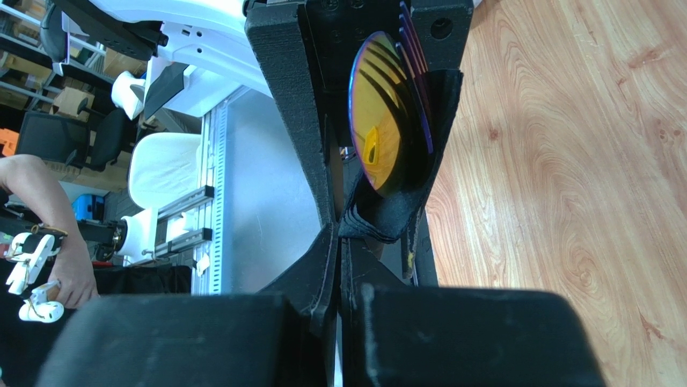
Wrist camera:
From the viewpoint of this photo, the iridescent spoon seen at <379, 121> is 0.119 metres away.
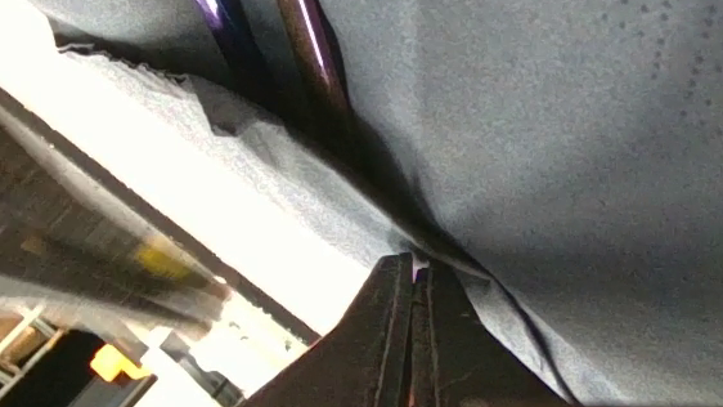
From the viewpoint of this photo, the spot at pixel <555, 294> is 0.127 metres away.
